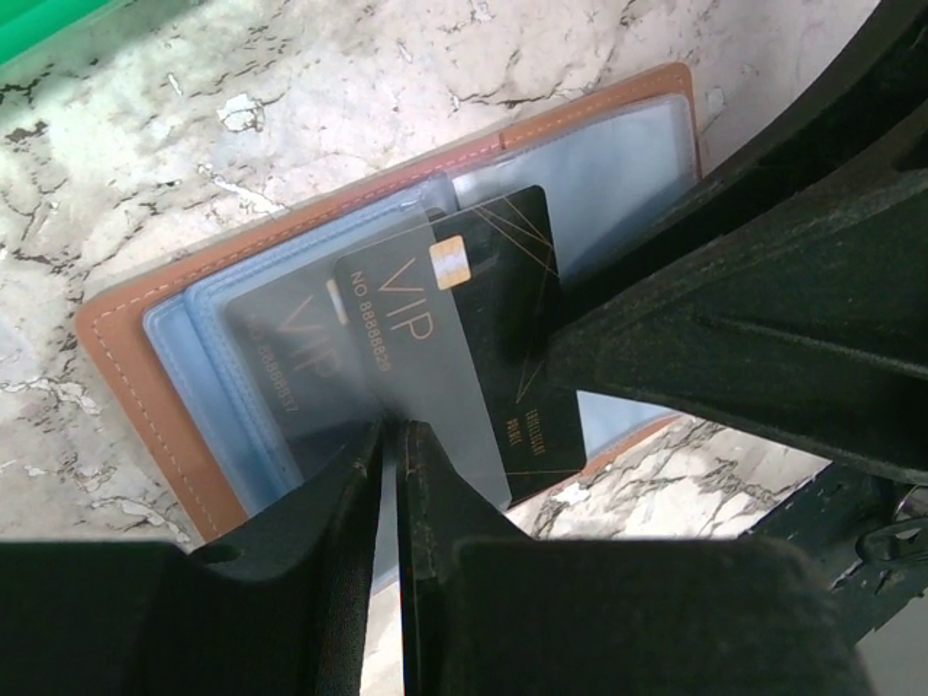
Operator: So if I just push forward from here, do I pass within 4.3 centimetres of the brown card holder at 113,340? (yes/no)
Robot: no
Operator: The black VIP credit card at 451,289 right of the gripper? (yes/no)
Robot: yes
